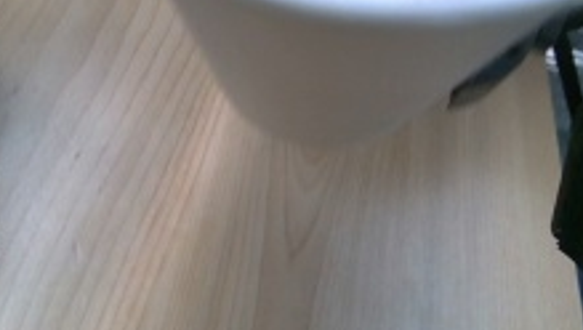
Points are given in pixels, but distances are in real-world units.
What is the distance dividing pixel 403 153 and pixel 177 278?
4.90 inches

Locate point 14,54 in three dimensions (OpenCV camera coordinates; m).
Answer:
(-0.122, -0.048, 0.238)

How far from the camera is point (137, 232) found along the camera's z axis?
0.716ft

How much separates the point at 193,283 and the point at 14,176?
80mm

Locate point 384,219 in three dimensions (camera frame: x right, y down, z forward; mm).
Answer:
(39, 23, 259)

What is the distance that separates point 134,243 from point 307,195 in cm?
7.7

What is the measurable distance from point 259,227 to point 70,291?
7.7 cm

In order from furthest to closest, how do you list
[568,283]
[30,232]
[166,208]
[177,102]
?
[568,283]
[177,102]
[166,208]
[30,232]

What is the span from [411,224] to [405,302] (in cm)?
3.5

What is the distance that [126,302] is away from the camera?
0.205 meters

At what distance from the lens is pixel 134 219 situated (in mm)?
221

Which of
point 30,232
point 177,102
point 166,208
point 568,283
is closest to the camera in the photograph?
point 30,232

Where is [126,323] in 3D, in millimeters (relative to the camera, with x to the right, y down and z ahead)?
(-58, 55, 201)

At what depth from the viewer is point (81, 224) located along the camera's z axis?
21.2 centimetres

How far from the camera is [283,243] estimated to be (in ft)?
0.779

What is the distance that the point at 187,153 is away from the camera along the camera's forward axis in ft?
0.798

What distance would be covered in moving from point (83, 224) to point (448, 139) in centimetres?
17.8

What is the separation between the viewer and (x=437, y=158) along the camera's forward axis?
0.941 feet

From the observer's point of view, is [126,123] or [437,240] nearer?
[126,123]

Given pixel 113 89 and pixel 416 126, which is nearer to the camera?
pixel 113 89

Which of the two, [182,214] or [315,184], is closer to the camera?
[182,214]

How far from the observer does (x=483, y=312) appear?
0.827ft

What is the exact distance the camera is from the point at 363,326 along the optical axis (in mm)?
232
